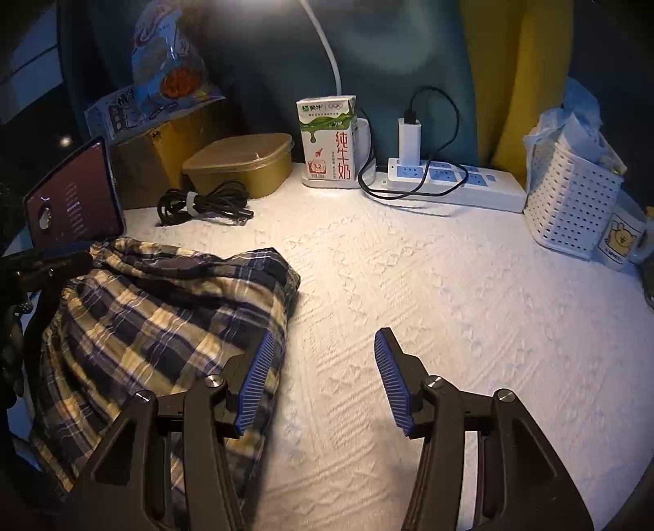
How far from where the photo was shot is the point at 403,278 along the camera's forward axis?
206mm

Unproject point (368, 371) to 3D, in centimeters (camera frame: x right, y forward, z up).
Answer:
(2.9, 15.6, -7.0)

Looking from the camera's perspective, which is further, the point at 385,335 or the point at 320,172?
the point at 320,172

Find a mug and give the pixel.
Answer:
[621,241]

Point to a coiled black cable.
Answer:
[204, 201]

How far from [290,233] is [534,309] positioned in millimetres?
252

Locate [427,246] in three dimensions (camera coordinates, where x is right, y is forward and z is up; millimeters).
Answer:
(99, 228, 20)

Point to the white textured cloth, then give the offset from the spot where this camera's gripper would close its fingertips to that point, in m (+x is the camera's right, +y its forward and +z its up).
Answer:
[449,306], offset (0.098, 0.050, 0.005)

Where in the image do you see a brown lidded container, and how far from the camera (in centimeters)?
(241,165), 28.6 centimeters

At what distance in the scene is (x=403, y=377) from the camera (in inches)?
3.12

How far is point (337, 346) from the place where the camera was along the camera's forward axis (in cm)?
17.2

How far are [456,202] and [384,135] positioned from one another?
0.443 feet

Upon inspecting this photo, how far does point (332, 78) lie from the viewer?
0.867 ft

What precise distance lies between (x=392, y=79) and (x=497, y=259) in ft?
0.767

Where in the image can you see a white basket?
[572,204]

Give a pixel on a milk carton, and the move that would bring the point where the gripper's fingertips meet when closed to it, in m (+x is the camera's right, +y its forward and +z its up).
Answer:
(327, 138), offset (0.002, 0.147, 0.191)

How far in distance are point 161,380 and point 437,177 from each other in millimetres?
332

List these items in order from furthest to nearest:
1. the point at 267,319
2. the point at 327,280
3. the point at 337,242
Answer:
the point at 337,242 → the point at 327,280 → the point at 267,319

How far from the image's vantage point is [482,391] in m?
0.129

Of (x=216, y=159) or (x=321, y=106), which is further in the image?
(x=216, y=159)

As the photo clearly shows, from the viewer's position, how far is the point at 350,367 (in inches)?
6.29

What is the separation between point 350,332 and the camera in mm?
179

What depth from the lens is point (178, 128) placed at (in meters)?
0.296
